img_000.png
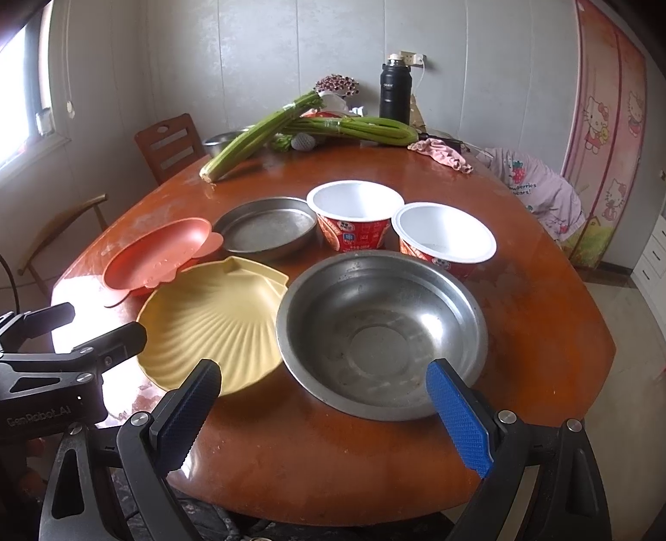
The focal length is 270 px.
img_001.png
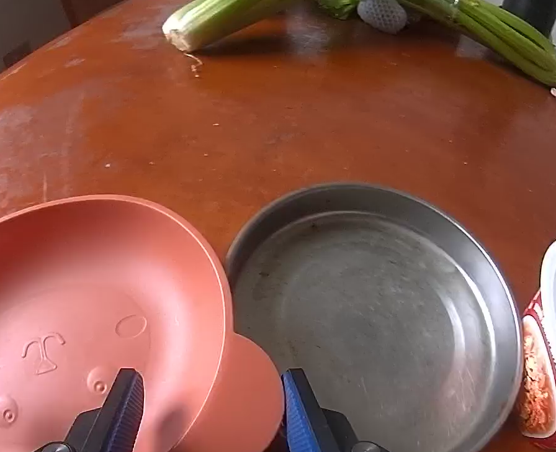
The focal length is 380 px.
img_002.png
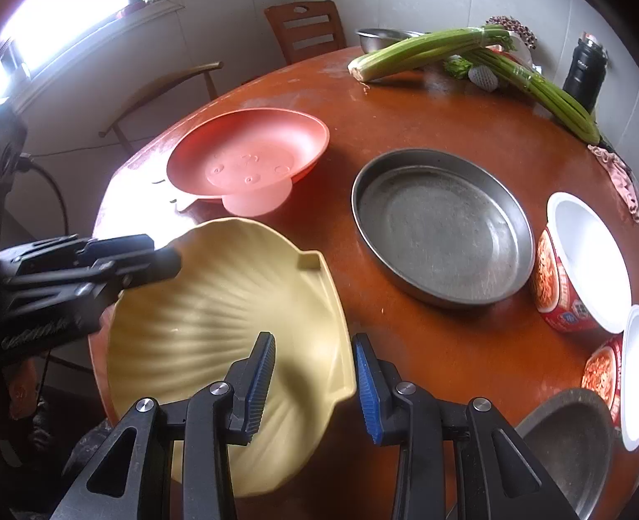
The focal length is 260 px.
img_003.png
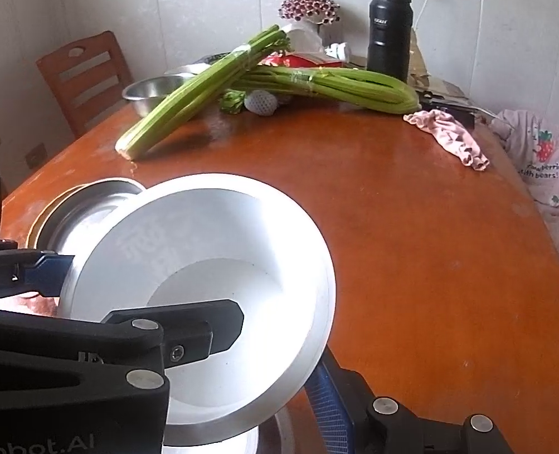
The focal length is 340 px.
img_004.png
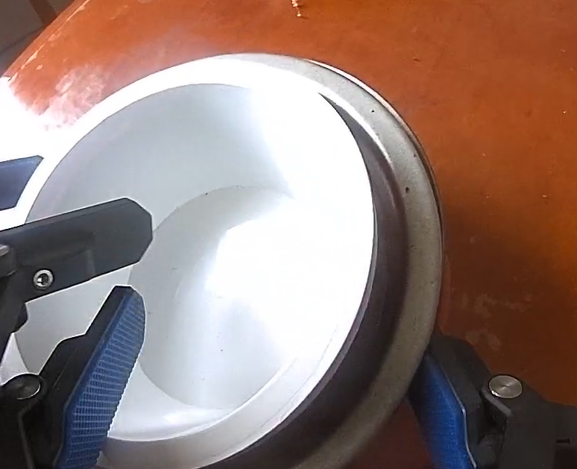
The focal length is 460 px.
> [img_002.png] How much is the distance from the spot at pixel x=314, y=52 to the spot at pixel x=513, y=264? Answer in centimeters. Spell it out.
One hundred eighteen centimetres.
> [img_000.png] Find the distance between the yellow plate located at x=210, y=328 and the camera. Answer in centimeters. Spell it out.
Twenty-one centimetres.
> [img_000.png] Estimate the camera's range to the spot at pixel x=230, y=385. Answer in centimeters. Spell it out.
Seventeen centimetres.
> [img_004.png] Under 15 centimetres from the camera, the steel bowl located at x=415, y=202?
Yes.
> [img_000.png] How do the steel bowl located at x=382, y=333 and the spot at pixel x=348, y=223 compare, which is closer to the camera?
The steel bowl located at x=382, y=333.
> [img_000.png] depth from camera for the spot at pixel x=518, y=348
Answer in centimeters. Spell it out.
Twenty centimetres.
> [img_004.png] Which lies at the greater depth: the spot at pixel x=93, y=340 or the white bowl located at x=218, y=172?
The white bowl located at x=218, y=172.
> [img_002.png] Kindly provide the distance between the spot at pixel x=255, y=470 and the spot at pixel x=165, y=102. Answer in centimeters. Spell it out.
One hundred nine centimetres.
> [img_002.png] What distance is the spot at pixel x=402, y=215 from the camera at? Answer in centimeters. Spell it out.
Eighteen centimetres.
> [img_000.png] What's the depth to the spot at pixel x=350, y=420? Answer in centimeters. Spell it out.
Sixteen centimetres.
